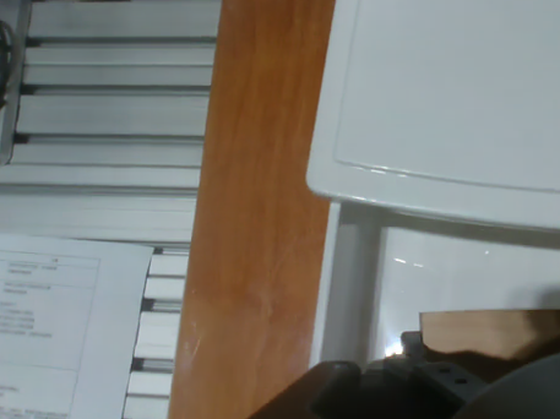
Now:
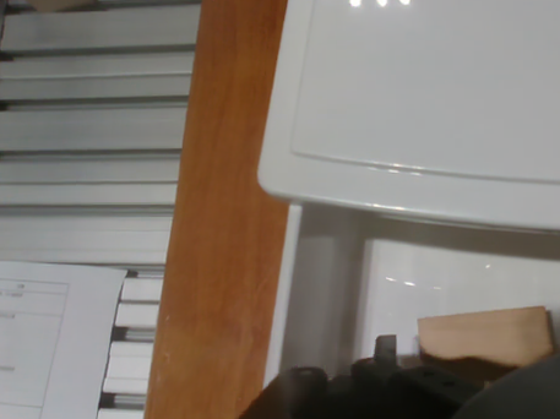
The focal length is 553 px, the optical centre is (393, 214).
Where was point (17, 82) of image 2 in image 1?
[44, 68]
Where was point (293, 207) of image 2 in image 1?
[333, 205]
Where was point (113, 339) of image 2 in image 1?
[142, 310]
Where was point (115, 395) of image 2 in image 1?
[144, 359]
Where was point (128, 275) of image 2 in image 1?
[154, 251]
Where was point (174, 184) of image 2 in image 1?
[197, 169]
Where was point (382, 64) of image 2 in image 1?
[410, 87]
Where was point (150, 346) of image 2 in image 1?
[176, 316]
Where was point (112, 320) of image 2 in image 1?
[141, 293]
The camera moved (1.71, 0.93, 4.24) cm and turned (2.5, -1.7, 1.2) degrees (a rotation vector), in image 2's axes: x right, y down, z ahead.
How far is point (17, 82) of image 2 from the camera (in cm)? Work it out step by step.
Match in image 1: (44, 68)
Lens distortion: small
Without the rotation = (44, 68) rotated by (-2.5, 1.7, -1.2) degrees = (67, 103)
Parallax in x = 67 - 17 = 50 px
Pixels from centre = 67 - 393 = -326 px
Depth = (focal length × move right - pixels from centre × move ahead) / parallax = (553 × 1.71 - (-326) × 4.24) / 50 = (945.63 - (-1382.24)) / 50 = 2327.87 / 50 = 46.6 cm
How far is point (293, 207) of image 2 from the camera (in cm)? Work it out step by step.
Match in image 1: (333, 205)
Lens distortion: small
Without the rotation = (333, 205) rotated by (-2.5, 1.7, -1.2) degrees = (350, 230)
Parallax in x = 350 - 293 = 57 px
Pixels from centre = 350 - 393 = -43 px
Depth = (focal length × move right - pixels from centre × move ahead) / parallax = (553 × 1.71 - (-43) × 4.24) / 57 = (945.63 - (-182.32)) / 57 = 1127.95 / 57 = 19.8 cm
